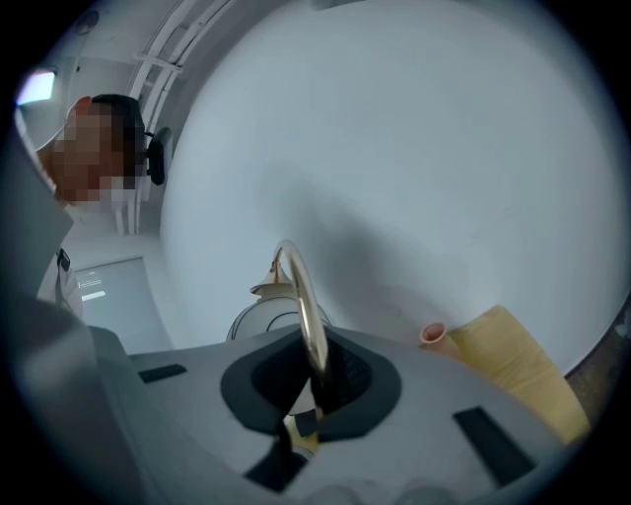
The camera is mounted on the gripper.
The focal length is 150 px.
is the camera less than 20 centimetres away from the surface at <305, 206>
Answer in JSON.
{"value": false}

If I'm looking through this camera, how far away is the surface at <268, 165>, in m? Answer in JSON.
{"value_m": 0.440}

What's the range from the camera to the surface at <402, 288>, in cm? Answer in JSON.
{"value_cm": 31.5}

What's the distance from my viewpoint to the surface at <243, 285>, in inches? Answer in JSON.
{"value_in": 22.4}

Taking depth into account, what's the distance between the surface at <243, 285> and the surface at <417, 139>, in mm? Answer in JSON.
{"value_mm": 736}

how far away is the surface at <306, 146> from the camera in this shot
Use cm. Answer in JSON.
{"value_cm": 37.8}

